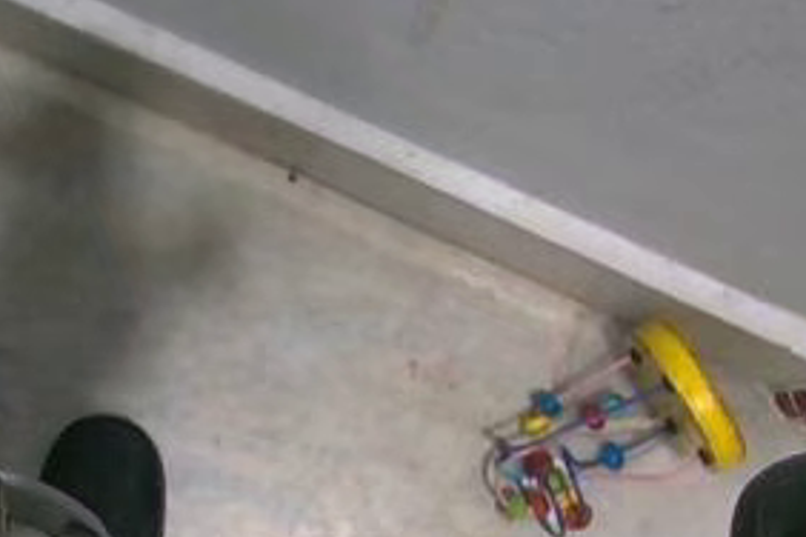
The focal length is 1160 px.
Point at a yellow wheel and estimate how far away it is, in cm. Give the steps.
Location: (661, 352)
Edge pixels: (643, 328), (728, 466)
Size in pixels = √((728 - 643)² + (466 - 328)²) = 162 px
Physical size ≈ 8.2 cm
Depth = focal length · physical size / size in pixels = 1160 · 8.2 / 162 = 58.7 cm
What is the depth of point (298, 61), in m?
0.493
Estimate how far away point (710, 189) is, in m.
0.445
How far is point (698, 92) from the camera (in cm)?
36.9
